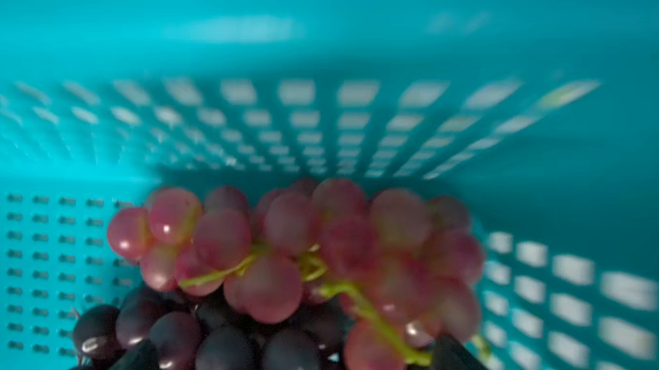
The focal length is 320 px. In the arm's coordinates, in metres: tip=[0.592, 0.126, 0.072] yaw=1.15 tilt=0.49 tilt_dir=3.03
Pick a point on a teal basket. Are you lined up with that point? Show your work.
Teal basket: pixel (0, 68)
Going straight down, the gripper lands at: (303, 284)
Error right in the picture ≈ -0.046 m
Error up in the picture ≈ 0.067 m
Picture right, in the arm's axes = (cos(yaw), sin(yaw)) = (cos(1.15), sin(1.15)) = (0.408, 0.913)
Picture up, in the arm's axes = (-sin(yaw), cos(yaw)) = (-0.913, 0.408)
Move = error right × picture right + error up × picture up = -0.046 × (0.408, 0.913) + 0.067 × (-0.913, 0.408) = (-0.080, -0.015) m
Goal = tip + move = (0.592, 0.126) + (-0.080, -0.015) = (0.512, 0.111) m
Length of the move = √((-0.080)² + (-0.015)²) = 0.081 m
Lined up (within 0.02 m)? 0.081 ≥ 0.02, so no
